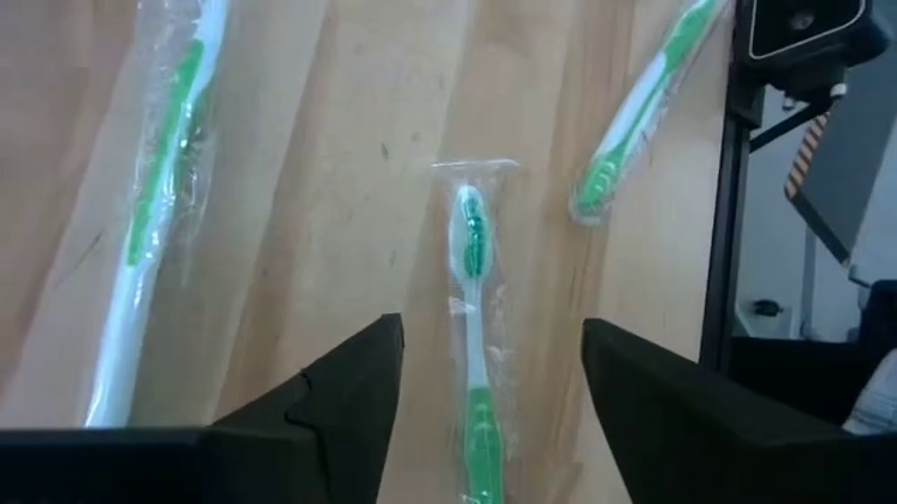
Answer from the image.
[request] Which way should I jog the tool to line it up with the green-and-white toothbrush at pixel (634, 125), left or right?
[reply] It's right for the green-and-white toothbrush at pixel (634, 125).
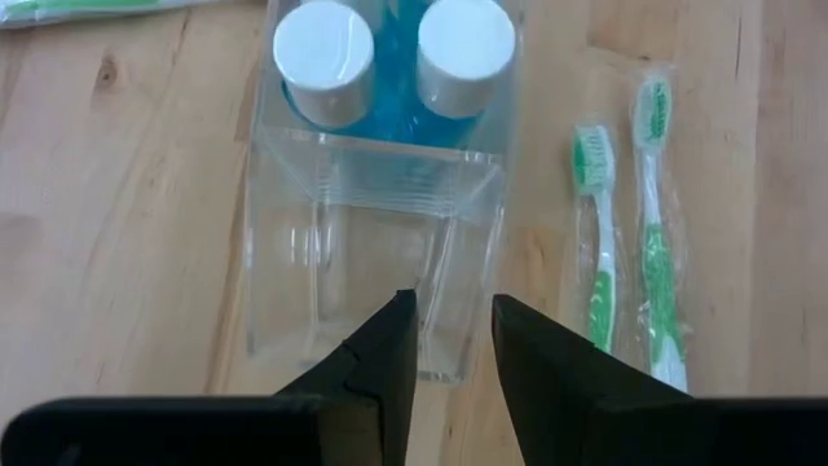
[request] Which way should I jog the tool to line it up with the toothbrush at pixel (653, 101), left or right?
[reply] It's right for the toothbrush at pixel (653, 101).
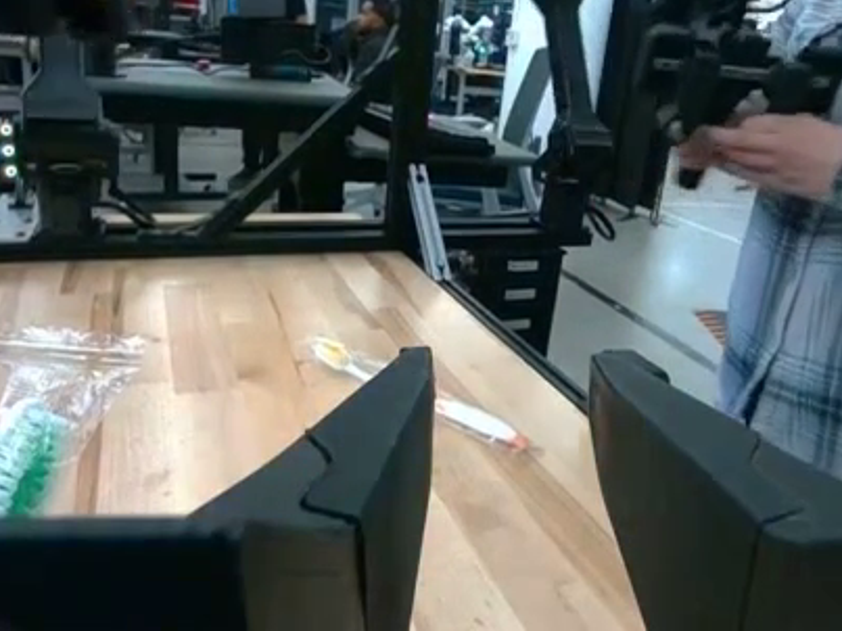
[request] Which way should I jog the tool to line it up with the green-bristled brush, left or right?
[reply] It's left for the green-bristled brush.
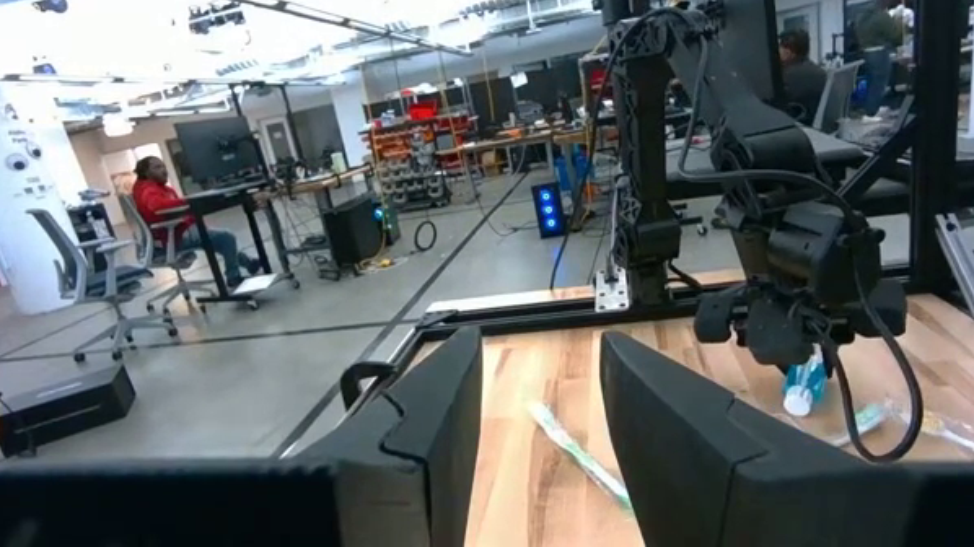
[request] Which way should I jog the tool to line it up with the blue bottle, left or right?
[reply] It's right for the blue bottle.
